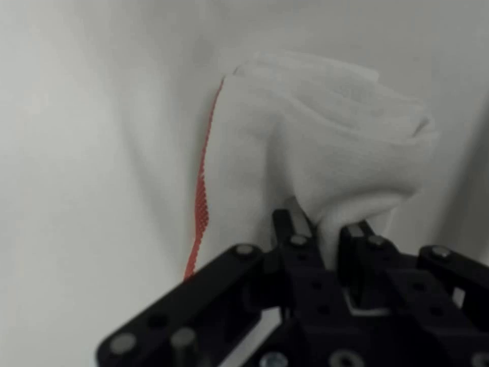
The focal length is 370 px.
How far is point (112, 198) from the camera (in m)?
0.206
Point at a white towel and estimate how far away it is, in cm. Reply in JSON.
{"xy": [319, 138], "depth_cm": 14.4}
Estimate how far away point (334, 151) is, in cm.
14.1
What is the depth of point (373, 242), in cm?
12.9
